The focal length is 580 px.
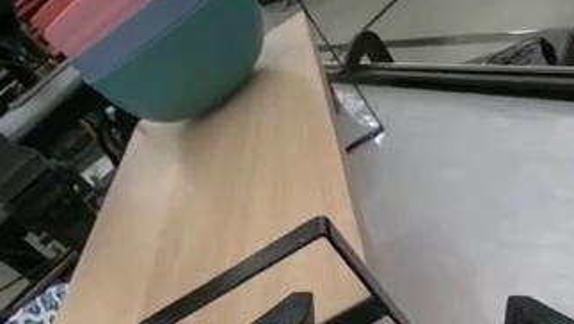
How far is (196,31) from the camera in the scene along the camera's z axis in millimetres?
457

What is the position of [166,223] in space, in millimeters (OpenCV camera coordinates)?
(-72, 38, 361)

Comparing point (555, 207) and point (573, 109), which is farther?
point (573, 109)

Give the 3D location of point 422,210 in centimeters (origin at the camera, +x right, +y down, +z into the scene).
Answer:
(12.4, 4.4, 51.5)

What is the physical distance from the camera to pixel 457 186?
20.07 inches

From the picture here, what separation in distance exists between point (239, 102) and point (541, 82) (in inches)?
11.06

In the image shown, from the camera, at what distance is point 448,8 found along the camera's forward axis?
3.21m

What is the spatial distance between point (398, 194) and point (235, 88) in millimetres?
187

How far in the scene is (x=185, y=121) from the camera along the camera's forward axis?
53.1 cm

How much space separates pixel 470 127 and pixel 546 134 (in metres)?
0.10

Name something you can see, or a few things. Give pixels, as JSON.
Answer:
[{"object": "shelf", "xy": [228, 200]}]

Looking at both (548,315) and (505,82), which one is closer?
(548,315)

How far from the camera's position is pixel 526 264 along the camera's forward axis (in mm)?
384

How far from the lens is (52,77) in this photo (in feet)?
4.92

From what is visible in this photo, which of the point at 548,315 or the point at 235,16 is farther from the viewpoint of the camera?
the point at 235,16

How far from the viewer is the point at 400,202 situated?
54.9 centimetres

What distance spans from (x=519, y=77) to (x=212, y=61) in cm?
29.6

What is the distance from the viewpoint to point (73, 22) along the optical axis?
43.5cm
